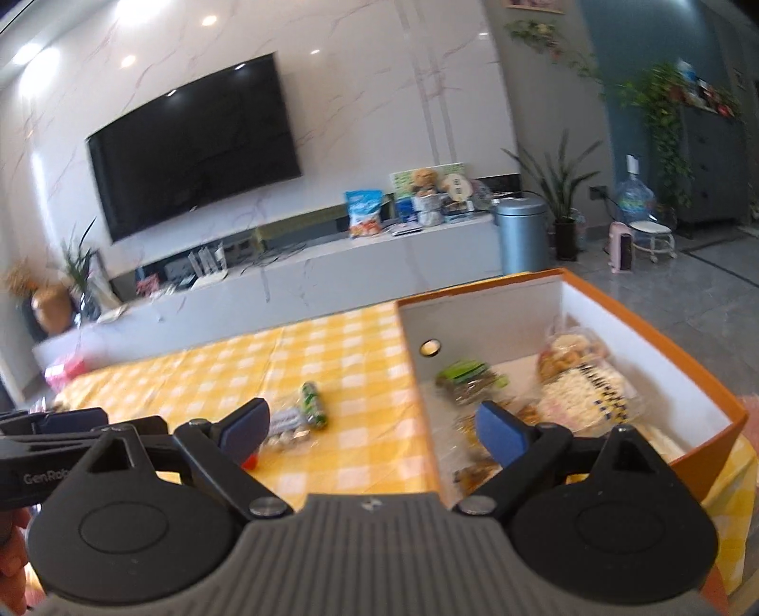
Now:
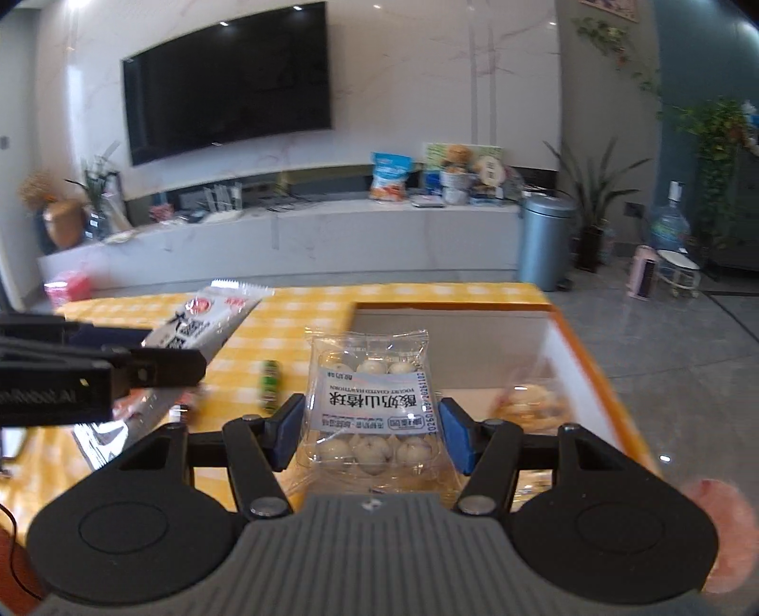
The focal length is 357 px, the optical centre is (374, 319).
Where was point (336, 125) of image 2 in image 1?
[305, 171]
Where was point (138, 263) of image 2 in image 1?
[133, 338]
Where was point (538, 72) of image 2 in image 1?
[482, 83]
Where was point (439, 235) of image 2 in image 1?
[423, 258]
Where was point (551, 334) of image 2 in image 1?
[569, 292]
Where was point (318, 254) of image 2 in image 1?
[311, 299]
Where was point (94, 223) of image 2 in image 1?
[82, 305]
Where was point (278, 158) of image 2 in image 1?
[254, 214]
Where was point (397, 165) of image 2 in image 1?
[370, 199]
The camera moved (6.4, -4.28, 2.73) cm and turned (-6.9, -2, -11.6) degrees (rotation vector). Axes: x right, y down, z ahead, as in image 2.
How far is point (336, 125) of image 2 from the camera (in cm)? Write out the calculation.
Match in image 1: (305, 171)
Lens distortion: too large to triangulate
Depth ≈ 152.9 cm
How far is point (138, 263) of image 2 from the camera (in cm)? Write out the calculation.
Match in image 1: (133, 338)
Lens distortion: too large to triangulate
Depth ≈ 161.9 cm
